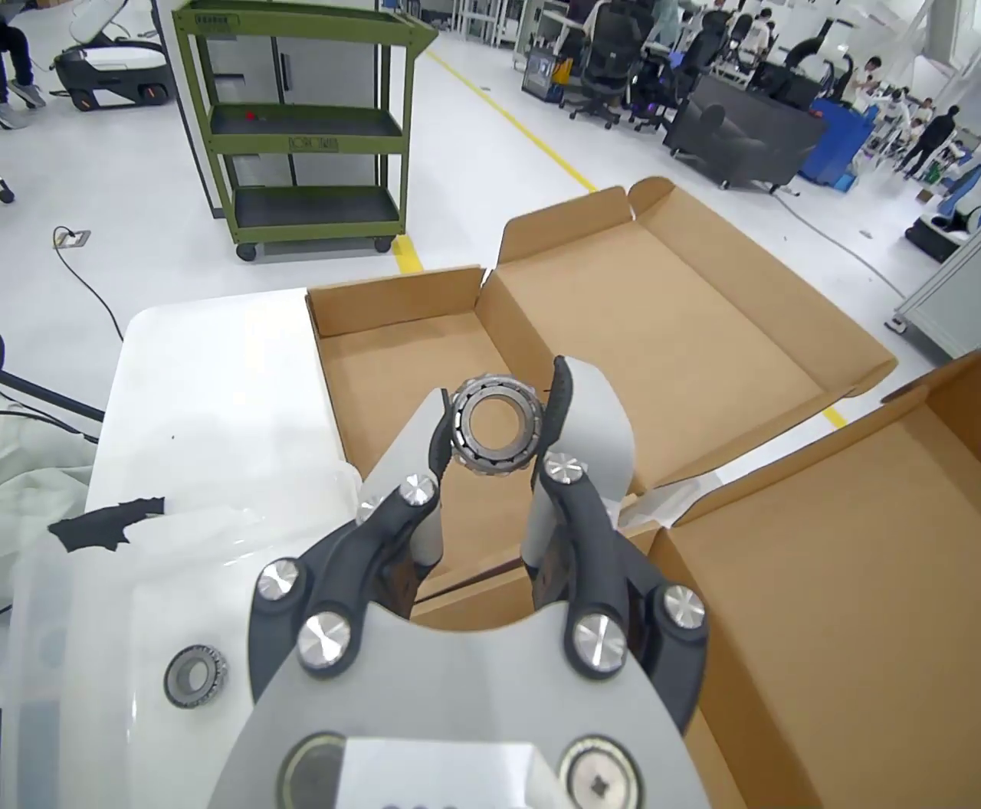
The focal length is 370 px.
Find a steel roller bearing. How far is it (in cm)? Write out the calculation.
Location: (481, 459)
Edge pixels: (497, 374), (497, 474)
Apparent span = 474 - 374 = 100 px
Actual span ≈ 3.3 cm
Depth = focal length * actual span / apparent span = 370 * 3.3 / 100 = 12.2 cm
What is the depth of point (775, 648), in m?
0.214
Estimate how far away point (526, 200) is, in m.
1.839
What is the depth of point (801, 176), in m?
2.913
